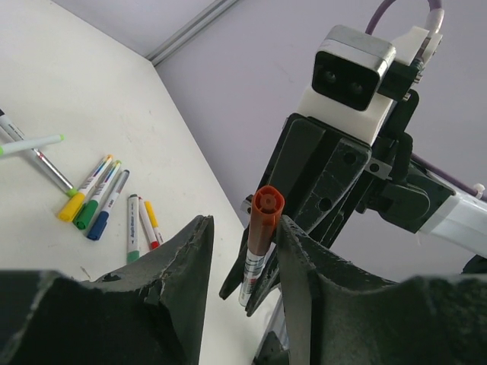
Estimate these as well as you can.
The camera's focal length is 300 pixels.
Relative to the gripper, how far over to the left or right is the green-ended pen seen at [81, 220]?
Left: 0.172m.
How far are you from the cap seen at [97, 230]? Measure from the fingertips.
0.239m.
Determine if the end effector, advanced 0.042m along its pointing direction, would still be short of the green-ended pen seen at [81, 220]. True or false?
True.
